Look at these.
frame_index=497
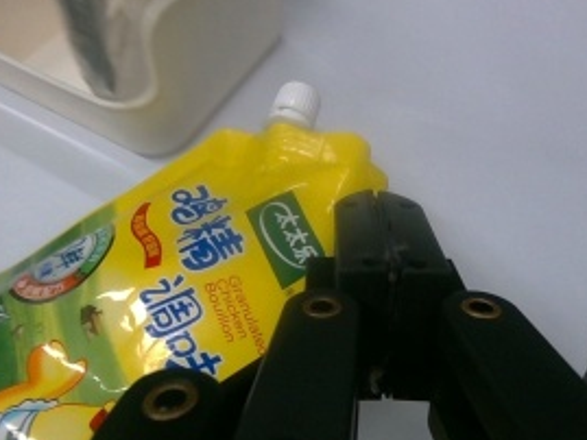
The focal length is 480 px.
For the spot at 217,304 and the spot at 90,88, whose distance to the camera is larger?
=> The spot at 90,88
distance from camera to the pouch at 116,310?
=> 16.4 centimeters
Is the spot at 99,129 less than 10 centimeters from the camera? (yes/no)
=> No
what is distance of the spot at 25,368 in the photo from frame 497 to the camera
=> 16.3 centimeters
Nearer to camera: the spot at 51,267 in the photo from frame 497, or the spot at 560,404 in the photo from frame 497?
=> The spot at 560,404 in the photo from frame 497
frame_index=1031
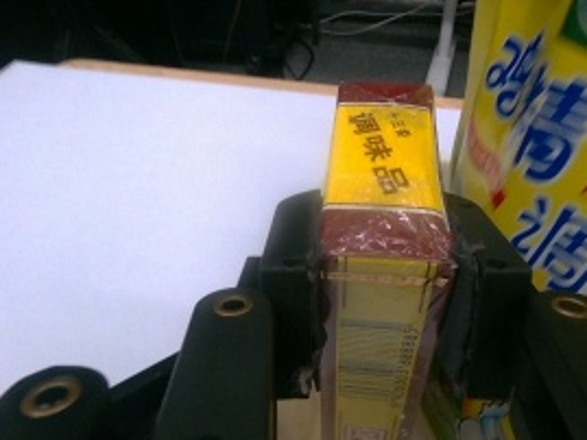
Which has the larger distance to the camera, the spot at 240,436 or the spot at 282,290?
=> The spot at 282,290
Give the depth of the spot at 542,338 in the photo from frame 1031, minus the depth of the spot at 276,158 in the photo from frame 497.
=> -12.7 centimeters
